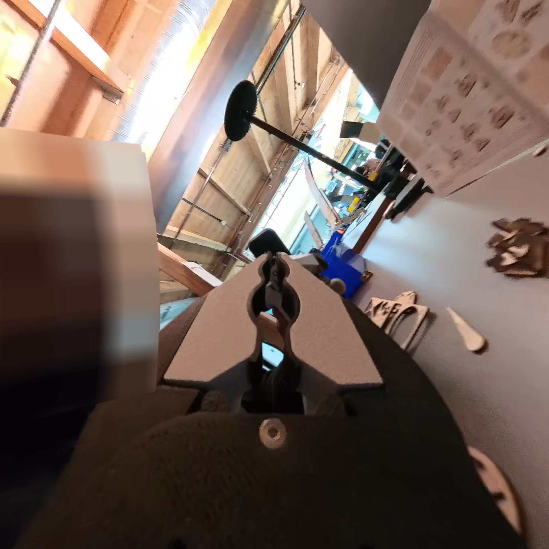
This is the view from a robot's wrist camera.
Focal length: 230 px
<question>What is the depth value of pixel [438, 374] (millimeters)? Just the number.</question>
<answer>175</answer>
<question>Say the depth of pixel [407, 115]. Report lengths in millimeters. Just the number.</question>
<answer>322</answer>
<question>Estimate the true distance between pixel [101, 36] and pixel [438, 374]. Report lengths in millimeters. Just the number.</question>
<answer>3292</answer>
